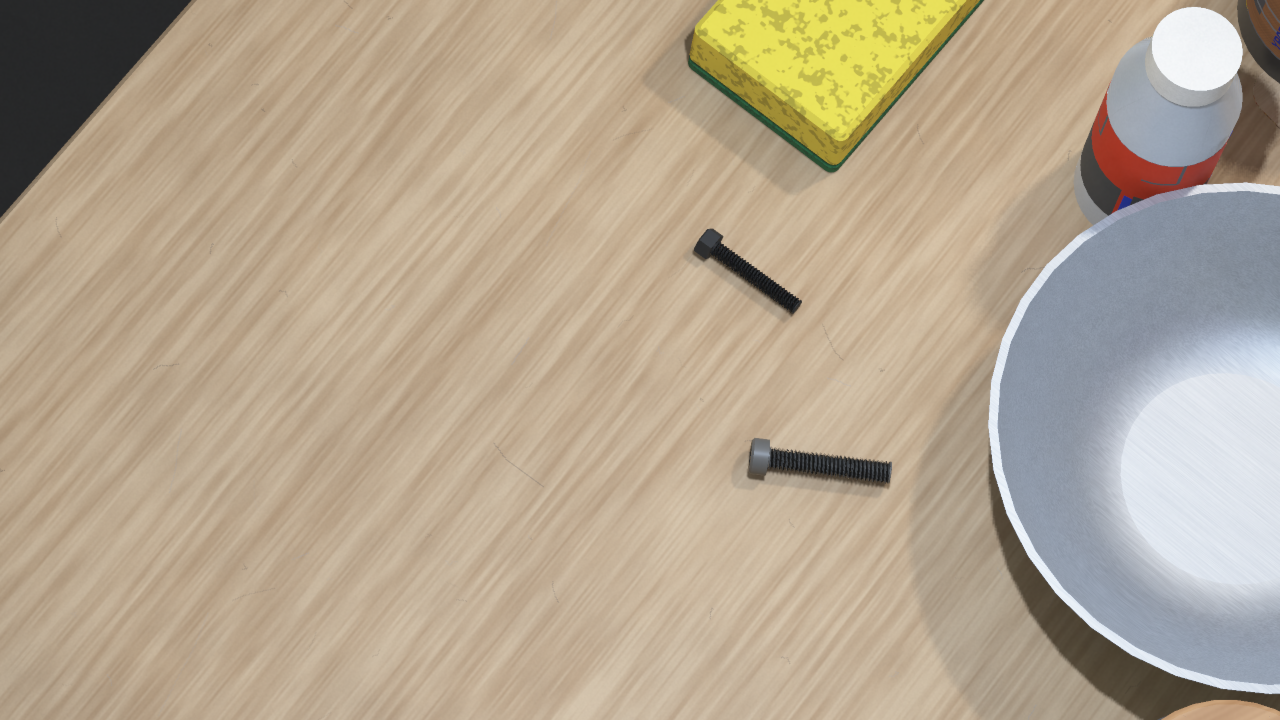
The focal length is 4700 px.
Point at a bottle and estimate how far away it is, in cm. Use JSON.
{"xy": [1163, 114], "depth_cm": 155.3}
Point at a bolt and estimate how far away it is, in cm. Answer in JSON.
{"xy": [744, 269], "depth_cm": 161.8}
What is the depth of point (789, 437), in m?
1.604
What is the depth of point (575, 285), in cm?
161.8
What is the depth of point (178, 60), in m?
1.637
